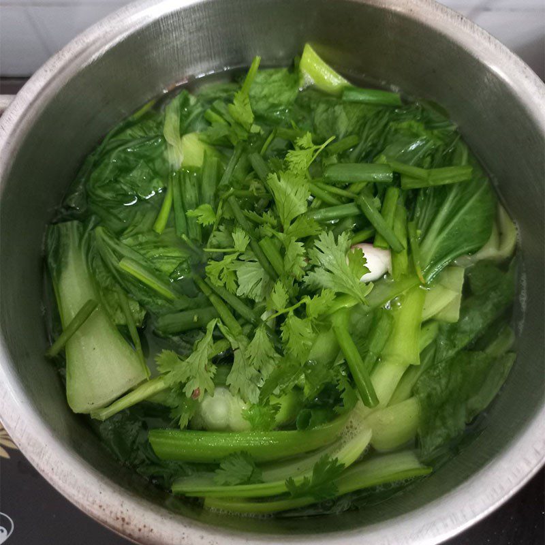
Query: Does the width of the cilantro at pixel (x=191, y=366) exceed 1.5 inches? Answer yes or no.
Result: No
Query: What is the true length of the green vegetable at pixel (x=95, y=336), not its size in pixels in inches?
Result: 3.1
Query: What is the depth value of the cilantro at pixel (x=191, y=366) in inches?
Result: 11.4
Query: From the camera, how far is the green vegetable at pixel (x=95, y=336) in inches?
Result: 12.2
